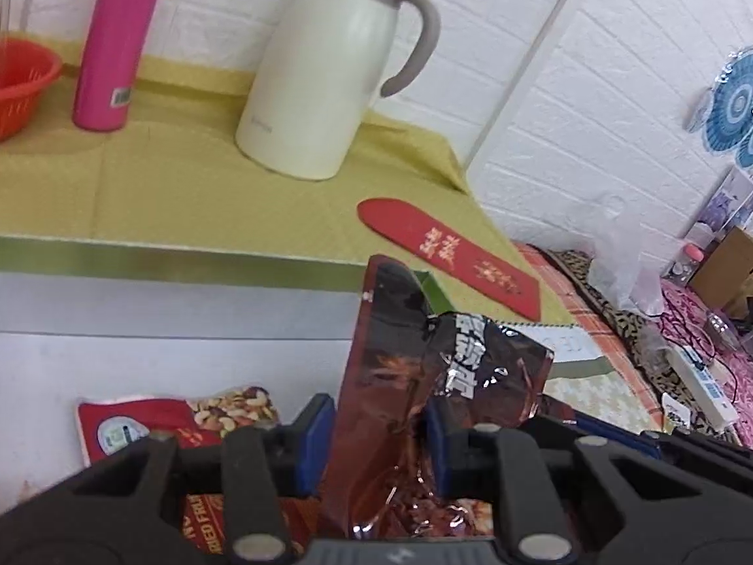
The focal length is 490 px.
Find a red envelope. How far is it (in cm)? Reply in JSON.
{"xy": [448, 257], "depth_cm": 51.5}
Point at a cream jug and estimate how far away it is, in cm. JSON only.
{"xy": [317, 67], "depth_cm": 44.6}
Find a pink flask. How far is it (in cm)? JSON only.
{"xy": [120, 33], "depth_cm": 35.3}
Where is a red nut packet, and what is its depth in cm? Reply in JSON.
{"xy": [172, 418], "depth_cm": 21.9}
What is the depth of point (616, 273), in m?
0.843
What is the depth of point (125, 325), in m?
0.242
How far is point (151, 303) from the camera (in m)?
0.241
